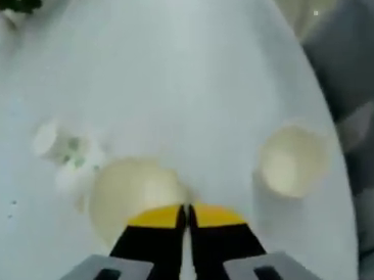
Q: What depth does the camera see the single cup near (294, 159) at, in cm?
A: Roughly 19.3 cm.
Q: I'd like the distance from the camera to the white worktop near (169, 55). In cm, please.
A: It's about 35.2 cm away.
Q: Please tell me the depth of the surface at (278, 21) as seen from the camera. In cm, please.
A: Around 34.0 cm.
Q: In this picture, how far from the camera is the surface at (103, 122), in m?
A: That's 0.337 m.
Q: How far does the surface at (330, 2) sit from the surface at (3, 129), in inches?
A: My estimate is 83.0 in.
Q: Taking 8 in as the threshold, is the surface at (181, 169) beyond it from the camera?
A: Yes.
